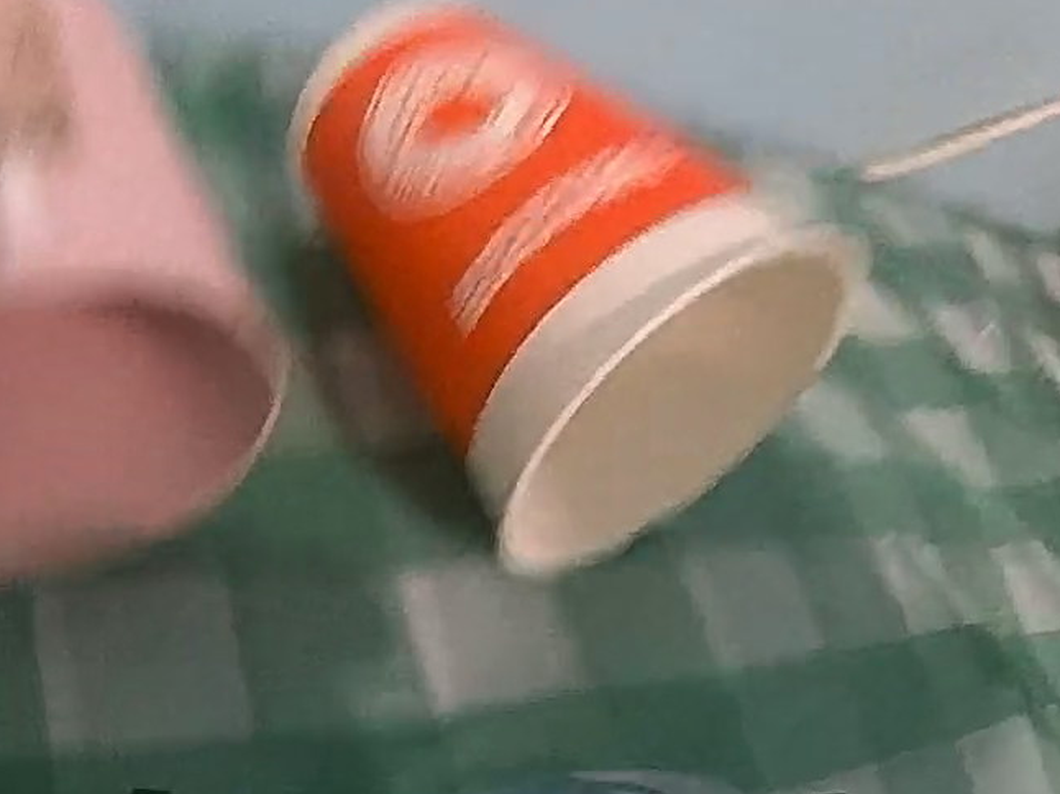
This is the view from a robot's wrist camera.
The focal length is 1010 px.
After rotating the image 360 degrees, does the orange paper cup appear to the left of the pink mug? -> No
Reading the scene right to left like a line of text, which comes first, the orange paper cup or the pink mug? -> The orange paper cup
